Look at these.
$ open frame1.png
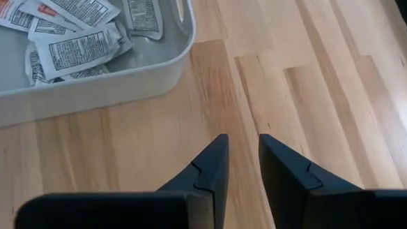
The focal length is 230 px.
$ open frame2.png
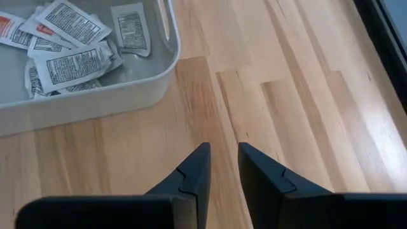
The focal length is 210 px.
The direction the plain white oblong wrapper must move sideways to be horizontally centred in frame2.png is right.
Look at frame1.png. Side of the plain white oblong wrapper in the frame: left.
